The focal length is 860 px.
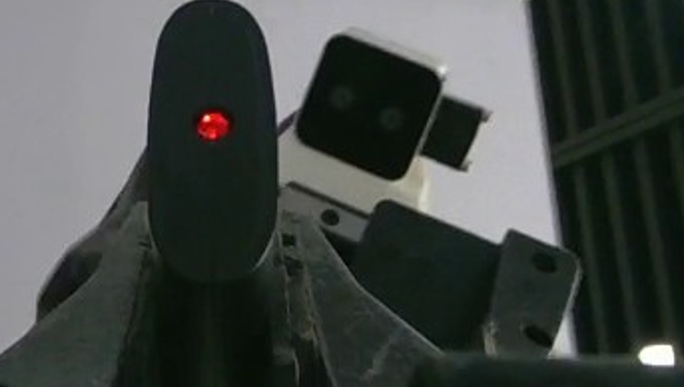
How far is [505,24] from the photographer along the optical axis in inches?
46.39

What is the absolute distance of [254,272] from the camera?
0.093m

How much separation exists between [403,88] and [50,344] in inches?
8.36

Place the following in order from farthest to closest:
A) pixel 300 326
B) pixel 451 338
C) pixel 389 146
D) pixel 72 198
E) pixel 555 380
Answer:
pixel 72 198, pixel 389 146, pixel 451 338, pixel 300 326, pixel 555 380

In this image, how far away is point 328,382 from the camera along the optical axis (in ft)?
0.246

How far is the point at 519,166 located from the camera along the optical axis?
1.138 meters

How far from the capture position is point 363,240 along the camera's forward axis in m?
0.264

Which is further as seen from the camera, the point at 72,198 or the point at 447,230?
the point at 72,198

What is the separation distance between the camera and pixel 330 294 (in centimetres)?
10.2

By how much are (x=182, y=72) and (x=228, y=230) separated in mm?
20

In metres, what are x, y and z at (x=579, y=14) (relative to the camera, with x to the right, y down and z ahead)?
(0.790, -0.606, 2.963)

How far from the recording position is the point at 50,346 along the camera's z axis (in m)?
0.084

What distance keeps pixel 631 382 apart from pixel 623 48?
2905mm

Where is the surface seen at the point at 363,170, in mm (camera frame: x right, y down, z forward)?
(6, -8, 292)

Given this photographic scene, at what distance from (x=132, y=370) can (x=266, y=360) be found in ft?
0.088

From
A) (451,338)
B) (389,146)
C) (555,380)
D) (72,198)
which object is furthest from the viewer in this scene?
(72,198)

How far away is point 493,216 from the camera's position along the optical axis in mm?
1105

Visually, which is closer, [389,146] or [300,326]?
[300,326]

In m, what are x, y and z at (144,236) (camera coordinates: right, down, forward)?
(-0.028, 0.006, 0.121)

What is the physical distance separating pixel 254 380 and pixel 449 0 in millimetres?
1094

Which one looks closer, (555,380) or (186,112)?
(555,380)

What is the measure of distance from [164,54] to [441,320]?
169 mm

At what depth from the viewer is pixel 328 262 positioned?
4.52 inches
